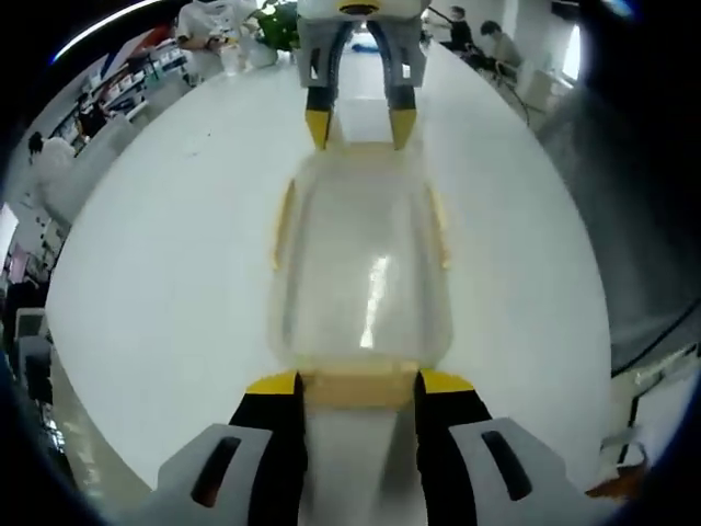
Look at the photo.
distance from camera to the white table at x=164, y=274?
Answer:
The camera is 17.8 cm from the white table at x=164, y=274.
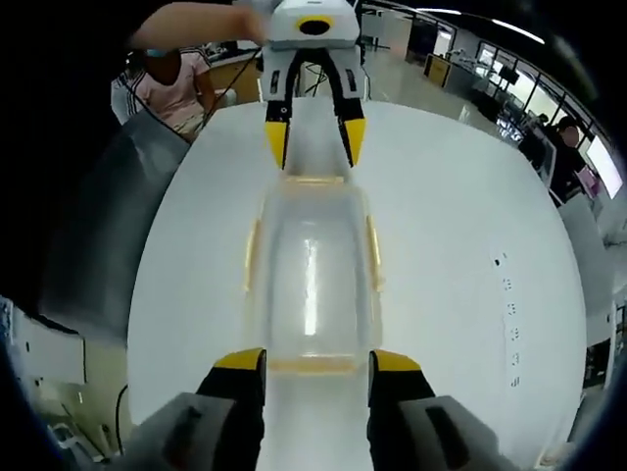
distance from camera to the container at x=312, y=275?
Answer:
The camera is 23.9 cm from the container at x=312, y=275.
